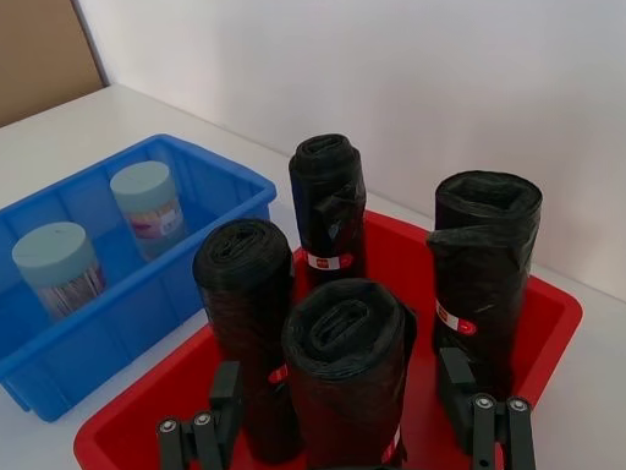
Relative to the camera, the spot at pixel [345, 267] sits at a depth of 0.300 m.
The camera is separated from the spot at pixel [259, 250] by 0.204 m.
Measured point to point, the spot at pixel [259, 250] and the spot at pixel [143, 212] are 0.233 m apart.
